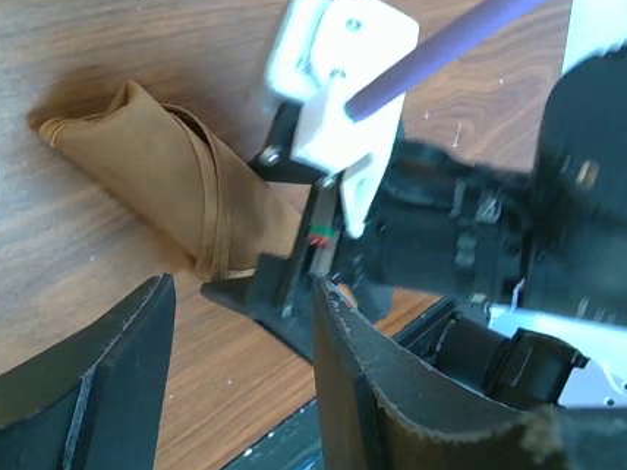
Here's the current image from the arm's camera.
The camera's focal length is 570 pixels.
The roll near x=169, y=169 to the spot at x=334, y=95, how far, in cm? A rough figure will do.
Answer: approx. 13 centimetres
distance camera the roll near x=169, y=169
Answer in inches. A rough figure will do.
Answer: approx. 10 inches
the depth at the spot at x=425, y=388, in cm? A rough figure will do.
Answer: approx. 8 centimetres
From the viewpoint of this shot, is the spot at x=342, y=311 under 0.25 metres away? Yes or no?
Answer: yes
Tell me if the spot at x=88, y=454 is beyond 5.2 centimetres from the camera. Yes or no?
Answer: yes
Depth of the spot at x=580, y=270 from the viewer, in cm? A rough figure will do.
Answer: approx. 18 centimetres
